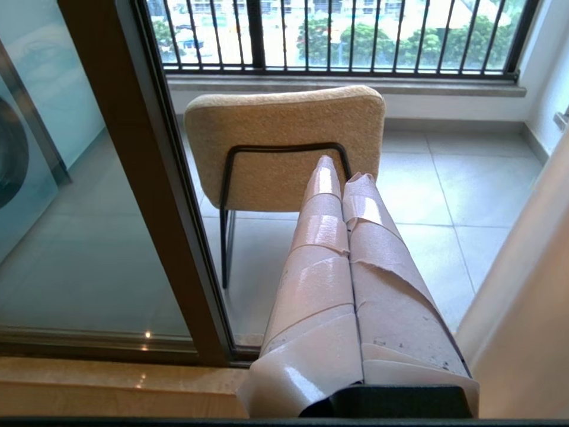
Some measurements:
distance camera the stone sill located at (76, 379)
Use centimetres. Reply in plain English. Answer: Along the camera's viewing axis, the stone sill located at (76, 379) is 133.8 centimetres out.
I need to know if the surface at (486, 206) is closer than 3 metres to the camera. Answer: yes
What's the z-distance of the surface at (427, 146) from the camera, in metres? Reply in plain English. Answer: The camera is separated from the surface at (427, 146) by 2.210 metres.
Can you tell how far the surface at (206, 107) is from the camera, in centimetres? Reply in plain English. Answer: The estimated depth of the surface at (206, 107) from the camera is 104.3 centimetres.
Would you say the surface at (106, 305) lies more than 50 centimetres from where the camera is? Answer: yes
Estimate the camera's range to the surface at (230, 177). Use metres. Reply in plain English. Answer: The surface at (230, 177) sits 1.229 metres from the camera.
